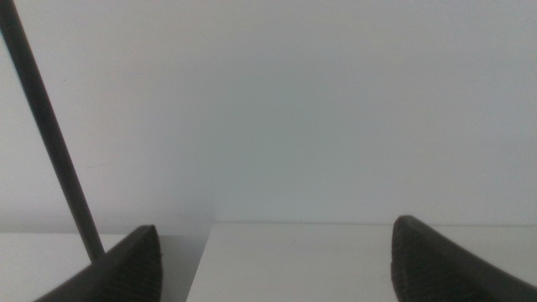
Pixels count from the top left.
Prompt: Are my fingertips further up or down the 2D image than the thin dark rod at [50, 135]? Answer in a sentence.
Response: In the 2D image, the fingertips appear further down.

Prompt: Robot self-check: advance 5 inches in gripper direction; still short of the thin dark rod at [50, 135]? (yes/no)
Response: yes

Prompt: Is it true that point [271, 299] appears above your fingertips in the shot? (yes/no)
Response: No.

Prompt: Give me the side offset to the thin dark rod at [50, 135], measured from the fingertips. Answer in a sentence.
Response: In the left-right direction, the thin dark rod at [50, 135] is displaced from the claw by 0.213 meters left.

